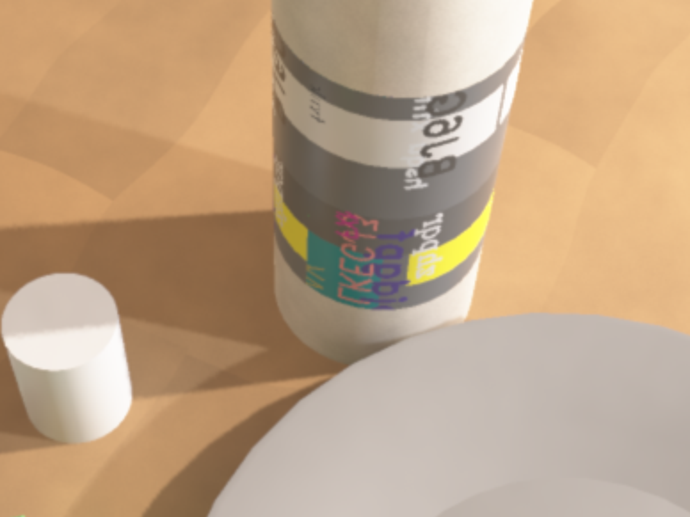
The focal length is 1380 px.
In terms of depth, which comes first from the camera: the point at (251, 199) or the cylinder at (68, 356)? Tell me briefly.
The cylinder at (68, 356), I think.

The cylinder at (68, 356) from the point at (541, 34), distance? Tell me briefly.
About 27.1 centimeters, straight-line.

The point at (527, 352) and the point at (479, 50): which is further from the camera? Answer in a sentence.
The point at (527, 352), it's more distant.

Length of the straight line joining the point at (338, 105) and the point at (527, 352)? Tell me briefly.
~14.2 centimeters

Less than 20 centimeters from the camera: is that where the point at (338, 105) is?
no

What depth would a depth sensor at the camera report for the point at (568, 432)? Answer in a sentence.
I'd estimate 48.7 centimeters.

